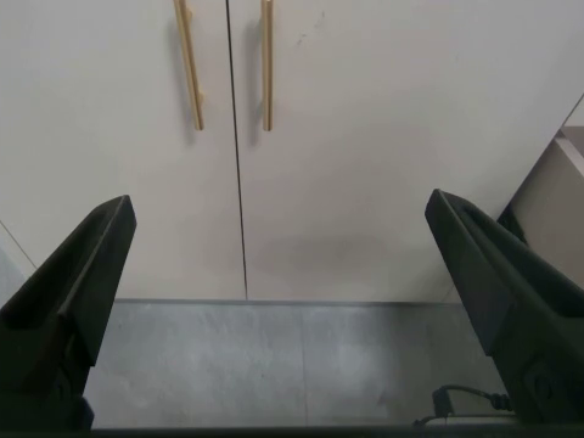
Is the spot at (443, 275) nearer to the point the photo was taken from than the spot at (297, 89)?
no
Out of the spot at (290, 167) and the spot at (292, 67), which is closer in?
the spot at (292, 67)
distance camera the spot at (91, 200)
0.574 meters
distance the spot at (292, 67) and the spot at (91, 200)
0.358 meters
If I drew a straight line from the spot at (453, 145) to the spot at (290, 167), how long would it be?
0.210 meters
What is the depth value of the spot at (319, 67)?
0.443 meters
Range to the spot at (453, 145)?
0.532 meters
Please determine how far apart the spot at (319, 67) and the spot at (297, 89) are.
0.034 meters
